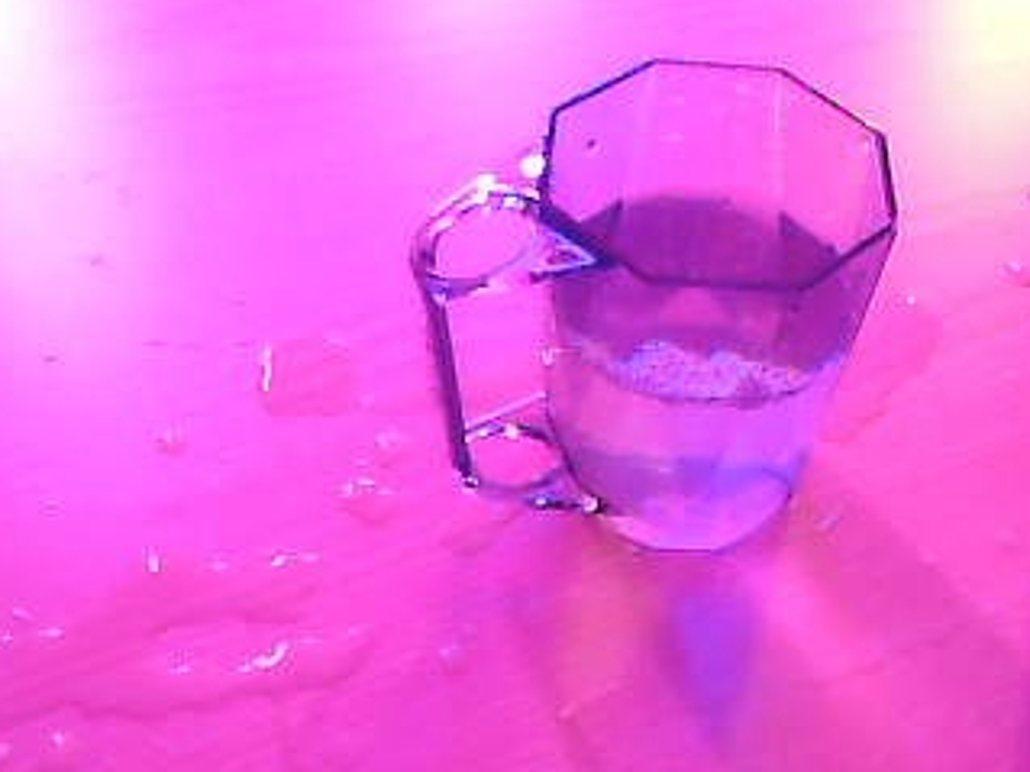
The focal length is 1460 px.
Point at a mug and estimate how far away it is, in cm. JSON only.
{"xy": [702, 227], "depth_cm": 37.2}
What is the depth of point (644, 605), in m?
0.36
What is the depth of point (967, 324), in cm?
44.5
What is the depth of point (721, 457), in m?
0.35
